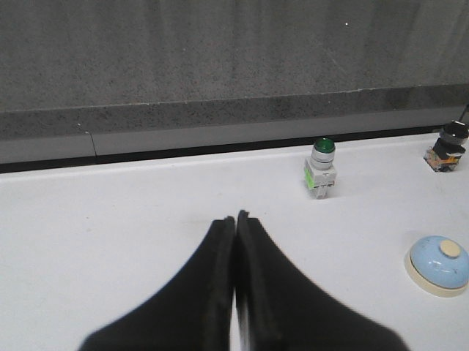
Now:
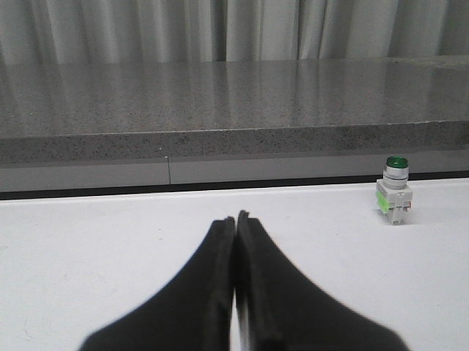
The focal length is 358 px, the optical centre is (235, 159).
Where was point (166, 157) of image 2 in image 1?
[87, 133]
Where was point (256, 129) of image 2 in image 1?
[186, 102]
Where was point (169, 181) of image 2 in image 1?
[94, 153]
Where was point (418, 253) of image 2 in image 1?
[335, 231]
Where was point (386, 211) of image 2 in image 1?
[311, 188]
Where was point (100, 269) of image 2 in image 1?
[25, 273]
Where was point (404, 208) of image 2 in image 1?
[328, 185]
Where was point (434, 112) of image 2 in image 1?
[367, 74]
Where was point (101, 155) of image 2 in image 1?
[9, 134]
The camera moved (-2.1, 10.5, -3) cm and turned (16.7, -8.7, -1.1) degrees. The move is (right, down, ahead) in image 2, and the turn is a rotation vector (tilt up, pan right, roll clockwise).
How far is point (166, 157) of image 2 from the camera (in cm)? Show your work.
Match in image 1: (87, 133)
Lens distortion: small
Corrected for the turn = (87, 133) rotated by (-16.7, 8.7, 1.1) degrees = (145, 235)
Disparity in y = 235 - 157 = 78 px
Pixels from centre = 235 - 159 = 76 px
Depth = (focal length × move down - pixels from centre × move ahead) / disparity = (358 × 10.5 - 76 × (-3)) / 78 = (3759 - (-228)) / 78 = 3987 / 78 = 51.1 cm
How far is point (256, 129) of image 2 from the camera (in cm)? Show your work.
Match in image 1: (186, 102)
Lens distortion: small
Corrected for the turn = (186, 102) rotated by (-16.7, 8.7, 1.1) degrees = (241, 207)
Disparity in y = 207 - 129 = 78 px
Pixels from centre = 207 - 159 = 48 px
Depth = (focal length × move down - pixels from centre × move ahead) / disparity = (358 × 10.5 - 48 × (-3)) / 78 = (3759 - (-144)) / 78 = 3903 / 78 = 50.0 cm
